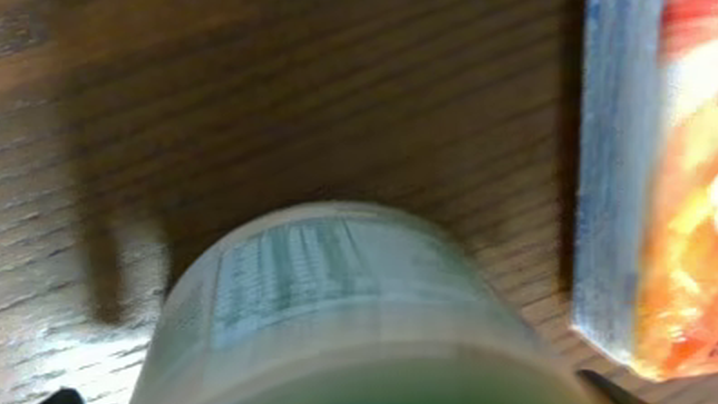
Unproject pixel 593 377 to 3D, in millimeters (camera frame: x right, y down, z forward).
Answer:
(36, 27, 93)

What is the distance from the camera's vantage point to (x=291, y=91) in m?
0.105

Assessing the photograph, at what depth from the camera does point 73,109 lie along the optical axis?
0.099 m

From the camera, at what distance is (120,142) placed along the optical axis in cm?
10.2

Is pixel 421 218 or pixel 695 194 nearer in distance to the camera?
pixel 695 194

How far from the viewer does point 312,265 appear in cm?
9.0

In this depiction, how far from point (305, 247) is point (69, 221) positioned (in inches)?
1.75

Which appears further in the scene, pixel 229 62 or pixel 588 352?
pixel 588 352

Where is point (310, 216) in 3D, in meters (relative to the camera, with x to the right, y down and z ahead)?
(-0.009, 0.003, 0.109)

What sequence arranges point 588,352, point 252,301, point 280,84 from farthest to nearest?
point 588,352 → point 280,84 → point 252,301

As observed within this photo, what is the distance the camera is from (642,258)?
0.098 metres

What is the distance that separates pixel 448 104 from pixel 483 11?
1.7 cm

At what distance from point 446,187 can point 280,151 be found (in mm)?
33

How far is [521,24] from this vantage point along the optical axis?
111 mm

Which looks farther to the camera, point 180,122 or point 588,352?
point 588,352

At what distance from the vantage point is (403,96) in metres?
0.110

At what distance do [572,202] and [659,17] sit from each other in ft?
0.138

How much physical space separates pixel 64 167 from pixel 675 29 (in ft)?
0.328

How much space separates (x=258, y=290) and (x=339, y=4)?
52mm

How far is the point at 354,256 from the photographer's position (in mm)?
94

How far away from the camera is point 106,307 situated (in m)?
0.108

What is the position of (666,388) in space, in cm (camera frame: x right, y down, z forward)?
(7.0, 4.3, 13.8)

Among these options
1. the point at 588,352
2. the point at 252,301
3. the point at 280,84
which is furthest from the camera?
the point at 588,352
